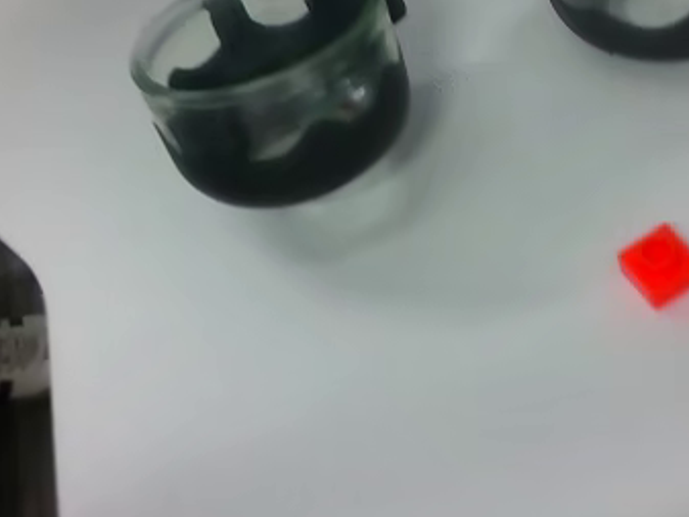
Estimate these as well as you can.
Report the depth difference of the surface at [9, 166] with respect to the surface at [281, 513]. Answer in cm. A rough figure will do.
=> 10
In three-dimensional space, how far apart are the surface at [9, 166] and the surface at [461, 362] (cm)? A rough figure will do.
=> 19
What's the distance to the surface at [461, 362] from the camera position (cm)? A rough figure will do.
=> 33
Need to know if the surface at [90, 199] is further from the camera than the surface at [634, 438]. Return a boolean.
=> True
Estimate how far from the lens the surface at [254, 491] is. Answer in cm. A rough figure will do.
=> 34
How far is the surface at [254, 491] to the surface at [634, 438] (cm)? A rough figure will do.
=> 10
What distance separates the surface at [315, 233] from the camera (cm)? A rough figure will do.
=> 37
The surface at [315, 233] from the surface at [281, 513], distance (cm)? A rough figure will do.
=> 9
